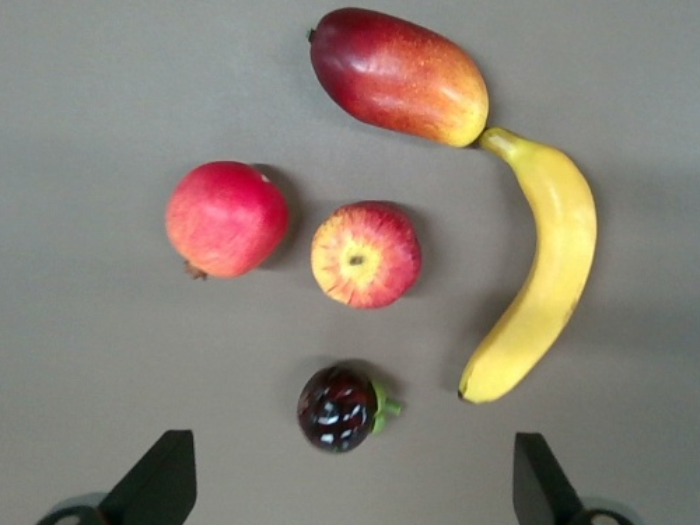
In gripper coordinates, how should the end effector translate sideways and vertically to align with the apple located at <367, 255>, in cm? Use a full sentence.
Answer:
The sideways and vertical offset from the gripper's axis to the apple located at <367, 255> is 0.3 centimetres left and 4.7 centimetres up.
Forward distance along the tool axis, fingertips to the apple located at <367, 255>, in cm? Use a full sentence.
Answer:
Along where the gripper points, the separation between its tips and the apple located at <367, 255> is 17.9 centimetres.
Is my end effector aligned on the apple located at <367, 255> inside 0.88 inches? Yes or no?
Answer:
no
